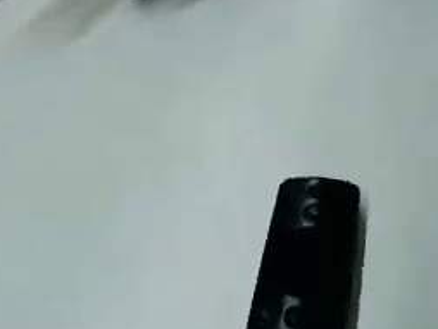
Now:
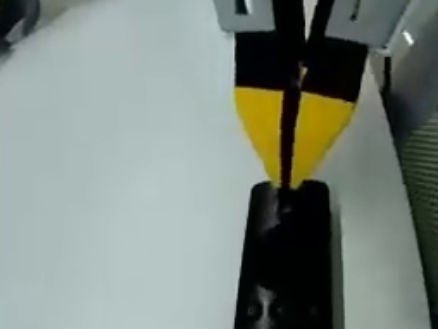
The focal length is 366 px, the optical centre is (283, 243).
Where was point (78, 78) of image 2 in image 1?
[367, 40]
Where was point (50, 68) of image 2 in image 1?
[302, 15]
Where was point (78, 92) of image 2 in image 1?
[384, 57]
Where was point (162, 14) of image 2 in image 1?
out of view
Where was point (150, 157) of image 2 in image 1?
out of view
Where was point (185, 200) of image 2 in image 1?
out of view
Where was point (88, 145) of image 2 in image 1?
out of view
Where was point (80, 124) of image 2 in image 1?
[424, 101]
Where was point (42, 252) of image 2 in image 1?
out of view
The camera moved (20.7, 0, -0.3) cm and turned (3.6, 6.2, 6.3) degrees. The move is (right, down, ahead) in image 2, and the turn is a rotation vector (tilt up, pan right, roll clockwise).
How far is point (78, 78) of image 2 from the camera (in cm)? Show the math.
In image 1: (367, 40)
Lens distortion: too large to triangulate
Depth by eye: about 26.9 cm
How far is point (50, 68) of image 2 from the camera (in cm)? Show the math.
In image 1: (302, 15)
Lens distortion: too large to triangulate
Depth by eye: about 29.1 cm
